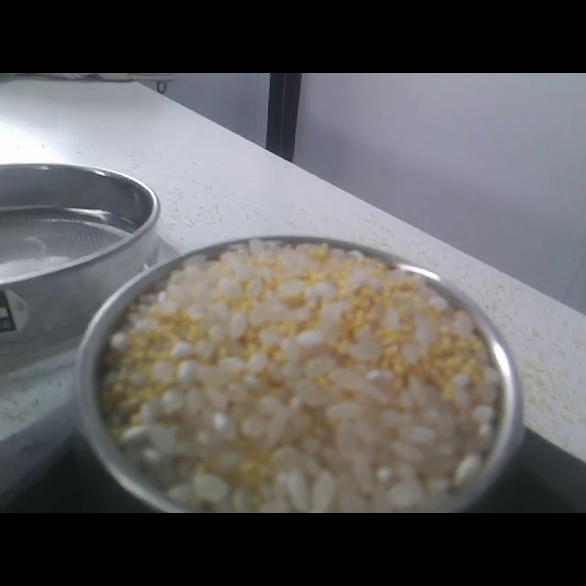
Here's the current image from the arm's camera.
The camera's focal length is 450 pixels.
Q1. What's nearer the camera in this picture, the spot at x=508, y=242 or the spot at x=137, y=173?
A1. the spot at x=137, y=173

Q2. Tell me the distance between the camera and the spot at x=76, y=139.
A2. around 0.638 m

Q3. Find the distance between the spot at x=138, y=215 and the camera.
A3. around 0.397 m

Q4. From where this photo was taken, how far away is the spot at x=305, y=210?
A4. around 0.505 m

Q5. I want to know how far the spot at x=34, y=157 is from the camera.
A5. around 0.568 m

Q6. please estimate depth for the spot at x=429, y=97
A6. around 0.904 m

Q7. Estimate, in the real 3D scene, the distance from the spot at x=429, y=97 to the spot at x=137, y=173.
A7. around 0.623 m

